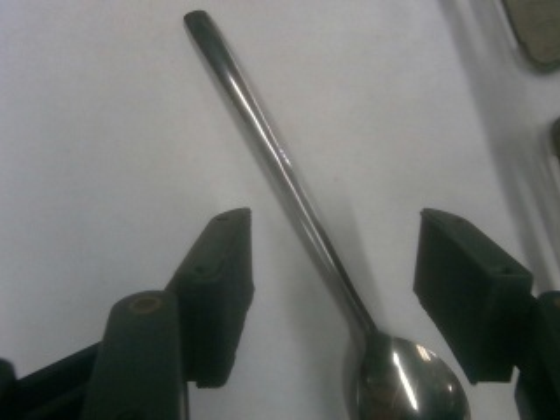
the spoon located at x=296, y=198 depth (from camera):
13.7 cm
the spot at x=132, y=280 depth (from camera):
13.0 cm
the spot at x=520, y=81 depth (from camera):
14.7 cm
the spot at x=371, y=256 depth (from camera):
13.5 cm
